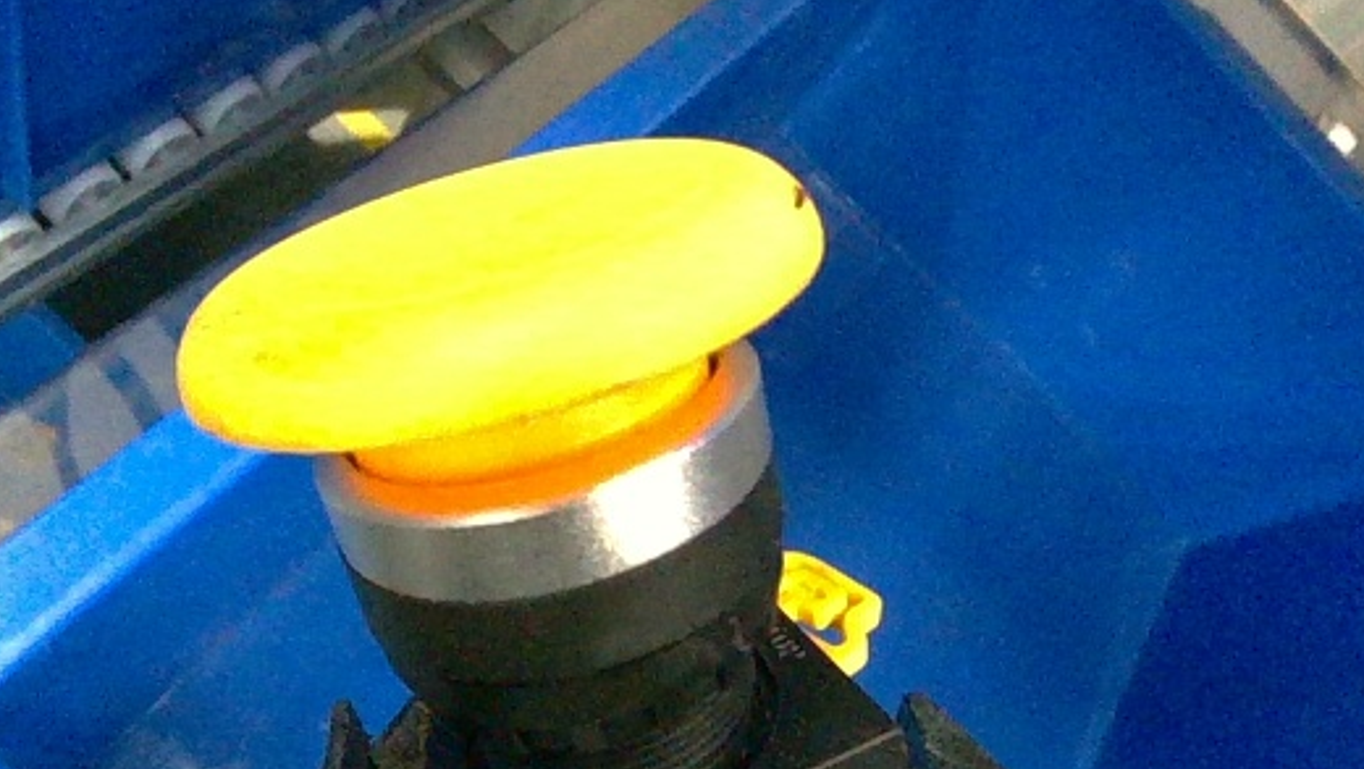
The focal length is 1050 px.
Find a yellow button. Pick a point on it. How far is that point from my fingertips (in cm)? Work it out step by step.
Where the fingertips would meet: at (676, 730), depth ≈ 10.0 cm
Yellow button: at (478, 300), depth ≈ 6.4 cm
Ahead = object depth − fingertip depth = 6.4 − 10.0 = -3.6 cm
Right of the fingertips ≈ -1.5 cm
Down from the fingertips ≈ -3.4 cm
Total distance = √(ahead² + right² + down²) = √((-3.6)² + (-1.5)² + (-3.4)²) = 5.2 cm
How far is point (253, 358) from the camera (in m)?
0.067
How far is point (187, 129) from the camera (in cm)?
43.0
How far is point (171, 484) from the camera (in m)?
0.195
